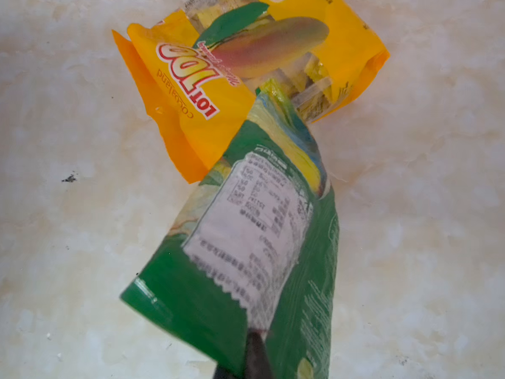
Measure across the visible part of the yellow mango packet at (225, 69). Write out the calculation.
Physical span: about 16.2 cm
Edges: (148, 113), (345, 2)
Span in the image = sqrt((345 - 148)^2 + (113 - 2)^2) = 226 px
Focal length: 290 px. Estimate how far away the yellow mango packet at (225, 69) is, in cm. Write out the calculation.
Distance = focal length * physical span / span in the image = 290 * 16.2 / 226 = 20.8 cm
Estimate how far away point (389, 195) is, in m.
0.239
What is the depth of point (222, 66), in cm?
20.6
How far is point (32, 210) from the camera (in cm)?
26.3
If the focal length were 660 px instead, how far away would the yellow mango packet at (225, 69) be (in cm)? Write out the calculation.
Distance = focal length * physical span / span in the image = 660 * 16.2 / 226 = 47.3 cm
